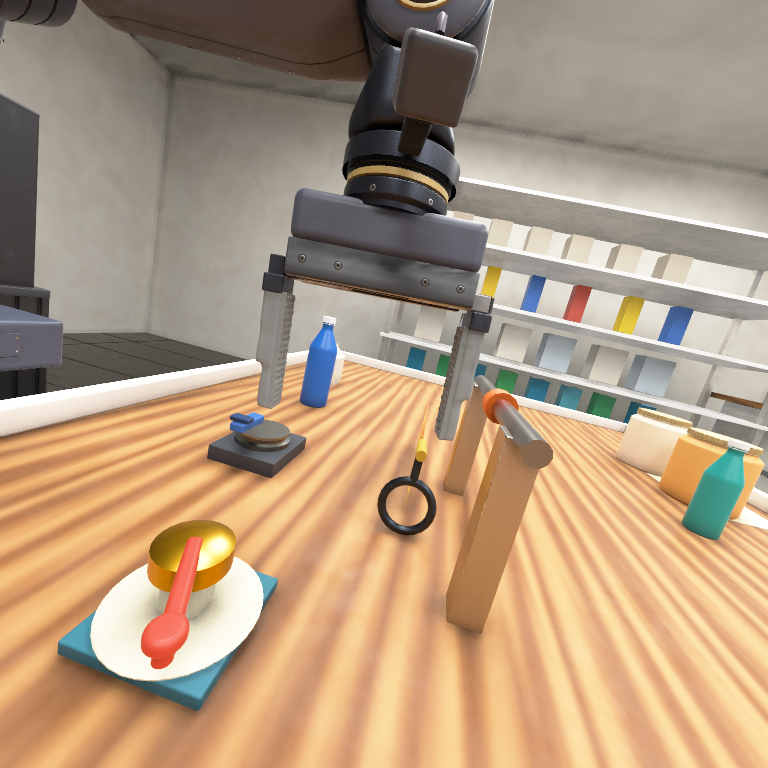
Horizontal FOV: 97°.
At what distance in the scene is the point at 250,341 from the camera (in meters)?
4.96

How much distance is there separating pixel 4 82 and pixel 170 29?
16.358 ft

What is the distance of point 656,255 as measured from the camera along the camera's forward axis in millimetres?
3974

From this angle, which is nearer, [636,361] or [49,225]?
[636,361]

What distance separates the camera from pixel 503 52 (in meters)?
2.96

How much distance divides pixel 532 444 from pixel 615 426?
1707 millimetres

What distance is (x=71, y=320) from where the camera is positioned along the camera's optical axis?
161.93 inches

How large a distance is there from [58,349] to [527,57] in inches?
160.25

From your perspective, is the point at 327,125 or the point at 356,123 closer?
the point at 356,123

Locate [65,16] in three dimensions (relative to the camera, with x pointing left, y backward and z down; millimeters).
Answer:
(244, -260, -281)

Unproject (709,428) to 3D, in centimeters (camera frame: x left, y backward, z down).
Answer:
(-399.0, -417.1, 54.6)

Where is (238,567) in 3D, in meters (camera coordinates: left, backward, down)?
(0.139, -0.325, 0.176)

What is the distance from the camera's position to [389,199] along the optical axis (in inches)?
7.17

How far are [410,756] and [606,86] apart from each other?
4.53 m

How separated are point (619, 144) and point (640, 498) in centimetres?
465.3

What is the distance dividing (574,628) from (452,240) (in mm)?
423

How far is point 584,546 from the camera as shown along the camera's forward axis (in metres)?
0.54

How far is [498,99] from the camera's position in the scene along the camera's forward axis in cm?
354.7

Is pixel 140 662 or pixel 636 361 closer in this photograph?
pixel 140 662

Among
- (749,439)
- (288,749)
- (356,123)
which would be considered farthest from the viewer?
(749,439)

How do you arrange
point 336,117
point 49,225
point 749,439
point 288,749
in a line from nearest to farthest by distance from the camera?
1. point 288,749
2. point 749,439
3. point 49,225
4. point 336,117

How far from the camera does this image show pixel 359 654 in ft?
0.94

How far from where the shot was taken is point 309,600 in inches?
12.79
